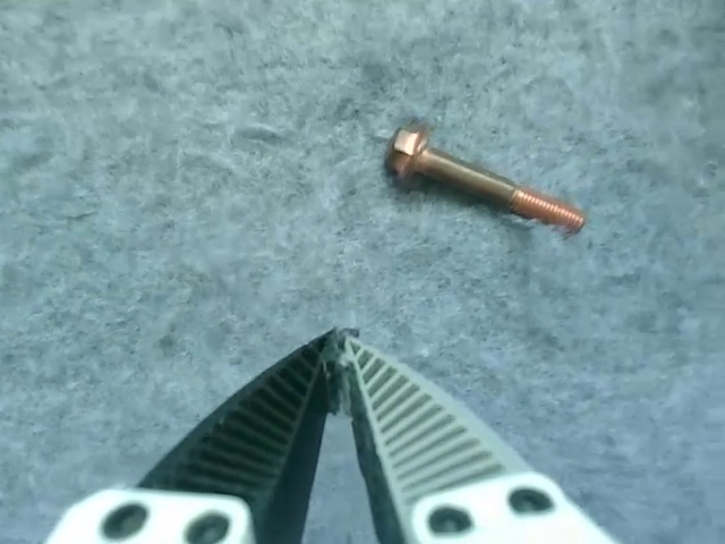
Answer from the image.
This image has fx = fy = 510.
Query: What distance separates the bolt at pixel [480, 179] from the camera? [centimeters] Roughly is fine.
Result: 18 cm.
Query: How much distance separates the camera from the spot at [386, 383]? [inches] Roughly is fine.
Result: I'd say 4 in.
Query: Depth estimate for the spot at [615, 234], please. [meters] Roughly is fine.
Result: 0.19 m, roughly.
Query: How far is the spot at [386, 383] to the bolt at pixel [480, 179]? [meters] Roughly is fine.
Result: 0.09 m or so.
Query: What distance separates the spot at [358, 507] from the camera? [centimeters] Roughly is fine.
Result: Roughly 20 cm.
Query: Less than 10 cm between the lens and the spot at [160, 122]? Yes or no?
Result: no
